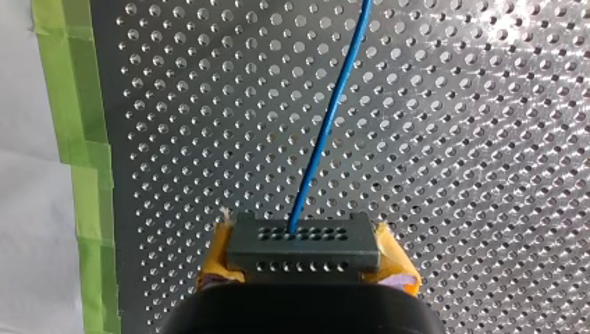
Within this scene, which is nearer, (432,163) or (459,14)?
(459,14)

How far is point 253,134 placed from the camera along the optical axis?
1.248 feet

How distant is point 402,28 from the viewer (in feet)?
1.105

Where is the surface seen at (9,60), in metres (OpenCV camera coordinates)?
(-0.254, -0.104, 0.369)

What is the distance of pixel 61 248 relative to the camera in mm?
448

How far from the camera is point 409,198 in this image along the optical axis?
1.297 ft

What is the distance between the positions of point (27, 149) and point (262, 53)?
0.248 m

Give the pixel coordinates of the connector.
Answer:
(304, 240)

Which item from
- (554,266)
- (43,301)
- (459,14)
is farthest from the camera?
(43,301)

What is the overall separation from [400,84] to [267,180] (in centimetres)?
14.7

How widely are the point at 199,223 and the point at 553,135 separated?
0.335 m

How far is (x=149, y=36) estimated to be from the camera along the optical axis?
13.90 inches

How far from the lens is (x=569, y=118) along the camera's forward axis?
356 mm

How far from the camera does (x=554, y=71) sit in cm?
34.2

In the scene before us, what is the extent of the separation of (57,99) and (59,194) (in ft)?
0.323

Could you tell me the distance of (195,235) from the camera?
42.8cm

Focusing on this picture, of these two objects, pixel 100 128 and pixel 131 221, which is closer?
pixel 100 128

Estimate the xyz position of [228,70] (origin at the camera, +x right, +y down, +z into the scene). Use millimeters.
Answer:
(-58, -93, 359)
